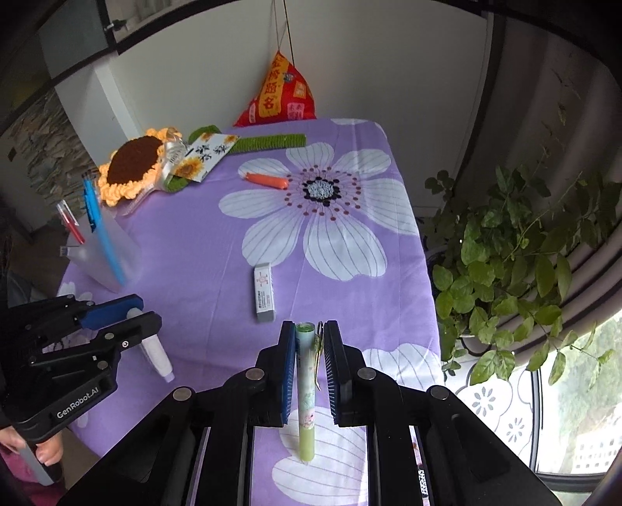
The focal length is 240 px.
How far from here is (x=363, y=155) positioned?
0.324 m

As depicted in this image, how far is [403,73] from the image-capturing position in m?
0.435

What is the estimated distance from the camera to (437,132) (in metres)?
0.573

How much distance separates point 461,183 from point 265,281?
855mm

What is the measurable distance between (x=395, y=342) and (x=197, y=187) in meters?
0.337

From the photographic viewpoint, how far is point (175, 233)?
0.281 meters

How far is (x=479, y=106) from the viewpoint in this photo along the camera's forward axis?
461 millimetres

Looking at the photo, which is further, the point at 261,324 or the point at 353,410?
the point at 261,324

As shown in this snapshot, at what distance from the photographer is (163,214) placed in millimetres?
306

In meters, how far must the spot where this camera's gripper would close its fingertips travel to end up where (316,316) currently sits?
0.080

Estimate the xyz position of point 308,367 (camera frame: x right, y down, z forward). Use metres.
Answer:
(0.000, 0.053, 0.118)

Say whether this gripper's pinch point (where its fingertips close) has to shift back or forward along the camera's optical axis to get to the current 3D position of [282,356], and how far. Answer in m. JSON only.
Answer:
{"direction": "back", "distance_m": 0.039}

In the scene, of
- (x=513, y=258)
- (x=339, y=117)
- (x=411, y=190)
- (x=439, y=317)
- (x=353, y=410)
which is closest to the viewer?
(x=353, y=410)

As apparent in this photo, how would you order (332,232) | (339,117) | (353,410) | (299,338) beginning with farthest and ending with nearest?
(339,117) > (332,232) > (299,338) > (353,410)

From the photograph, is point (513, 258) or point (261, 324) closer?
point (261, 324)

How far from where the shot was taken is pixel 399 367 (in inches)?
6.93

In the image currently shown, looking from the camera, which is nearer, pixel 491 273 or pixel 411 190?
pixel 491 273

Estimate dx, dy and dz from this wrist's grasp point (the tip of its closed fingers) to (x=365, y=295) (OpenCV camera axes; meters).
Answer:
(0.051, -0.009, 0.086)

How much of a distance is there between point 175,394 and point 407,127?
2.501 feet

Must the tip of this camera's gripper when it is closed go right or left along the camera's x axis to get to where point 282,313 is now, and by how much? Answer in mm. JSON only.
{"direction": "left", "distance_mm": 25}

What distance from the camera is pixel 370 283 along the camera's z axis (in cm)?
22.0

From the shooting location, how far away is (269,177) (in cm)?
30.0

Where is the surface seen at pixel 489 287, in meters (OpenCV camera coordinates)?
(0.367, 0.044, 0.384)

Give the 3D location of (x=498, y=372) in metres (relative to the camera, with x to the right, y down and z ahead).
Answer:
(0.322, 0.181, 0.281)

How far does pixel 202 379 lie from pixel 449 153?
85.7 cm

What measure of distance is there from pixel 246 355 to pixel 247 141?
316 millimetres

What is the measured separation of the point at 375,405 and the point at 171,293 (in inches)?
9.64
